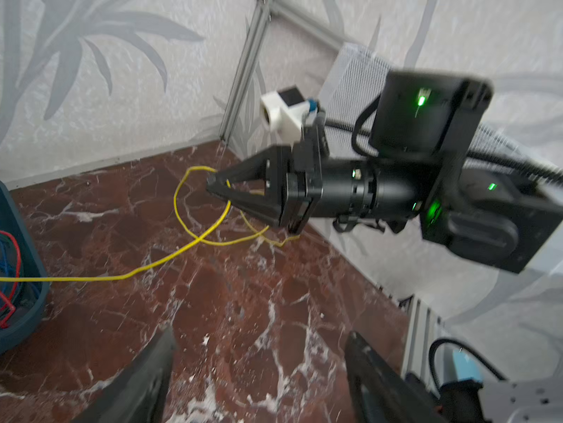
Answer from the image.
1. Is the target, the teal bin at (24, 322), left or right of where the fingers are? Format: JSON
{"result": "left"}
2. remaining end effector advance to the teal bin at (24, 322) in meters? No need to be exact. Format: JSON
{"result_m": 0.12}
